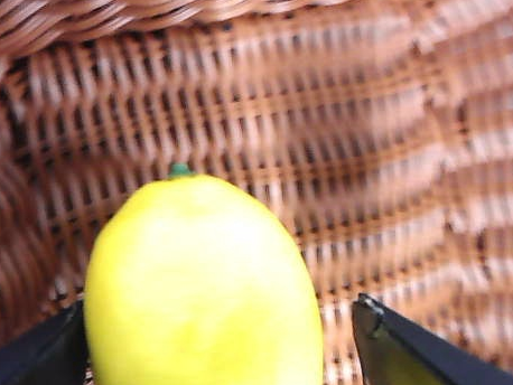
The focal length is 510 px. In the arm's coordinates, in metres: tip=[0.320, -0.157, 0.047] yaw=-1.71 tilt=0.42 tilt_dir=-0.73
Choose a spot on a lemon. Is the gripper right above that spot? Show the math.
Lemon: at (205, 327)
Going straight down, the gripper lands at: (224, 312)
Gap right in the picture ~ -0.009 m
Gap up in the picture ~ 0.003 m
Picture right, in the arm's axes = (cos(yaw), sin(yaw)) = (cos(-1.71), sin(-1.71)) = (-0.139, -0.990)
Picture up, in the arm's axes = (-sin(yaw), cos(yaw)) = (0.990, -0.139)
Move = gap right * picture right + gap up * picture up = -0.009 * (-0.139, -0.990) + 0.003 * (0.990, -0.139) = (0.004, 0.008) m
New position = tip + move = (0.320, -0.157) + (0.004, 0.008) = (0.324, -0.149) m
Distance to move = sqrt(0.004**2 + 0.008**2) = 0.009 m
Lined up (within 0.02 m)? 0.009 < 0.02, so yes
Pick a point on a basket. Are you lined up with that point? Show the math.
Basket: at (229, 75)
Going straight down, the gripper lands at: (224, 312)
Gap right in the picture ~ 0.010 m
Gap up in the picture ~ 0.070 m
Picture right, in the arm's axes = (cos(yaw), sin(yaw)) = (cos(-1.71), sin(-1.71)) = (-0.139, -0.990)
Picture up, in the arm's axes = (-sin(yaw), cos(yaw)) = (0.990, -0.139)
Move = gap right * picture right + gap up * picture up = 0.010 * (-0.139, -0.990) + 0.070 * (0.990, -0.139) = (0.068, -0.020) m
New position = tip + move = (0.320, -0.157) + (0.068, -0.020) = (0.388, -0.177) m
Distance to move = sqrt(0.068**2 + (-0.020)**2) = 0.071 m
Lined up (within 0.02 m)? 0.071 >= 0.02, so no
